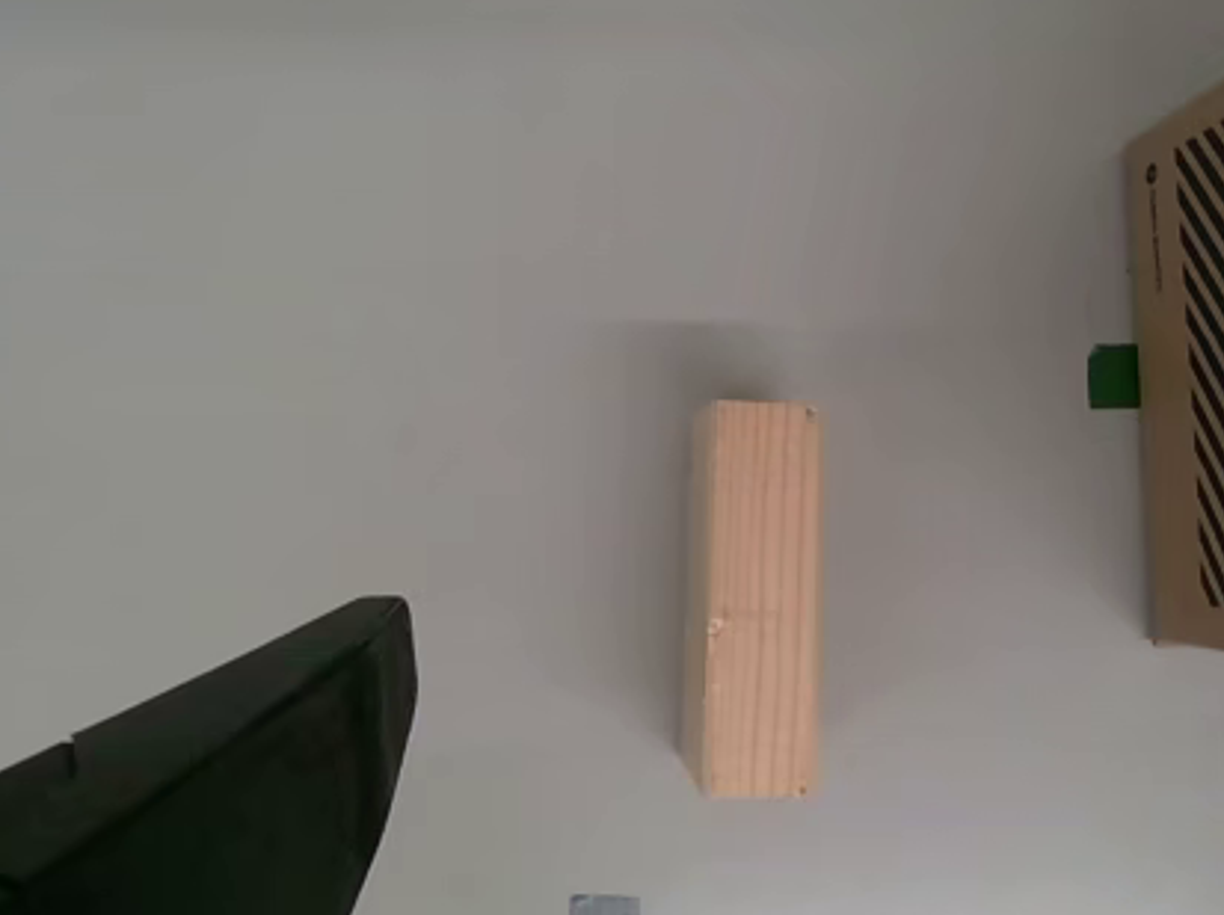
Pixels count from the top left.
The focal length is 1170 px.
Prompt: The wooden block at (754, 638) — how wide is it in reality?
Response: 4.1 centimeters

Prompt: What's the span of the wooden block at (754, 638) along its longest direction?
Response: 12.2 centimeters

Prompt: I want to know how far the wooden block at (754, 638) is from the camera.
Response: 36.5 centimeters

